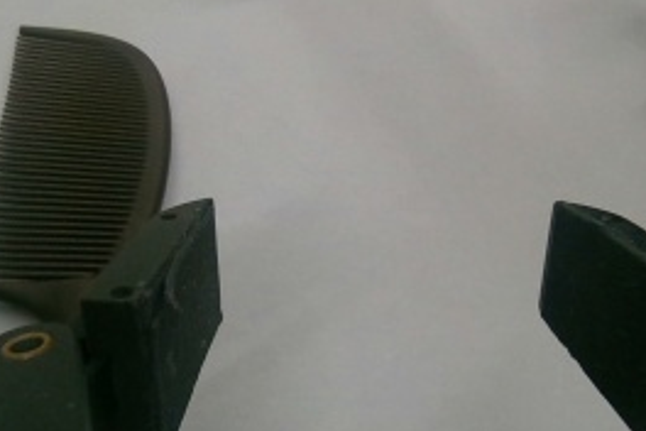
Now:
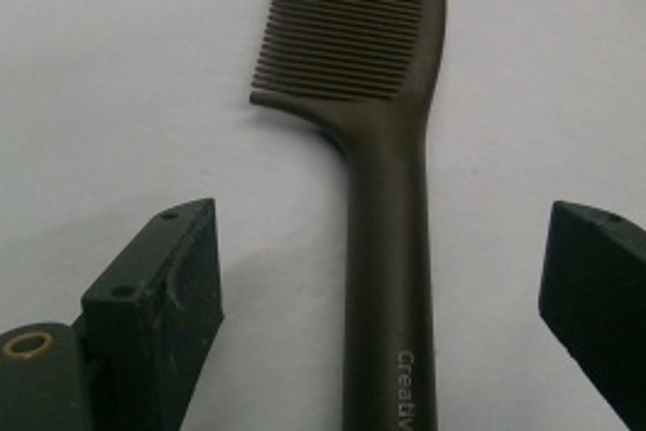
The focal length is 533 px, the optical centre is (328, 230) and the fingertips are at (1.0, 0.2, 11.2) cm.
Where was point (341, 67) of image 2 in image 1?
[51, 241]
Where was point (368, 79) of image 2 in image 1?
[77, 251]
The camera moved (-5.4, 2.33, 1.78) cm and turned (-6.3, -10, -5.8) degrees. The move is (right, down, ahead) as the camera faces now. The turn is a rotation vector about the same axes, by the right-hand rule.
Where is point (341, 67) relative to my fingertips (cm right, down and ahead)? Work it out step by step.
Match in image 1: (51, 241)
Lens distortion: small
Without the rotation = (51, 241) rotated by (6.3, 10, 5.8) degrees = (162, 162)
Disparity in x = 162 − 341 = -179 px
Pixels from centre = 162 − 328 = -166 px
Depth = (focal length × move right − pixels from centre × move ahead) / disparity = (533 × (-5.4) − (-166) × 1.78) / (-179) = (-2878.2 − (-295.48)) / (-179) = -2582.72 / (-179) = 14.4 cm
Right of the camera = (x − centre x) × depth / focal length = (341 − 328) × 14.4 / 533 = 0.4 cm
Down from the camera = (y − centre y) × depth / focal length = (67 − 230) × 14.4 / 533 = -4.4 cm
Offset = (right, down, depth) − fingertips = (0.4, -4.4, 14.4) − (1.0, 0.2, 11.2) = (-0.6, -4.6, 3.2) cm
Between the fingers? no
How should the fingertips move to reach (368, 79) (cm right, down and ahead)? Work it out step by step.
Match in image 1: (77, 251)
Lens distortion: small
Without the rotation = (77, 251) rotated by (6.3, 10, 5.8) degrees = (184, 173)
Disparity in x = 184 − 368 = -184 px
Pixels from centre = 184 − 328 = -144 px
Depth = (focal length × move right − pixels from centre × move ahead) / disparity = (533 × (-5.4) − (-144) × 1.78) / (-184) = (-2878.2 − (-256.32)) / (-184) = -2621.88 / (-184) = 14.2 cm
Right of the camera = (x − centre x) × depth / focal length = (368 − 328) × 14.2 / 533 = 1.1 cm
Down from the camera = (y − centre y) × depth / focal length = (79 − 230) × 14.2 / 533 = -4.0 cm
Offset = (right, down, depth) − fingertips = (1.1, -4.0, 14.2) − (1.0, 0.2, 11.2) = (0.1, -4.2, 3.0) cm
Between the fingers? no
